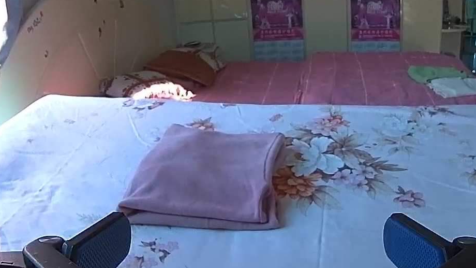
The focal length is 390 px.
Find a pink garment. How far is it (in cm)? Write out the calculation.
Location: (199, 177)
Opposite edges: (135, 172), (272, 181)
Apparent size = √((272 − 135)² + (181 − 172)²) = 137 px
Actual size ≈ 22.5 cm
Depth = focal length × actual size / apparent size = 390 × 22.5 / 137 = 64.1 cm
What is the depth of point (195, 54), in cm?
227.8
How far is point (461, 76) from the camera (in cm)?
175.3
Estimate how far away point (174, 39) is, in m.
2.93
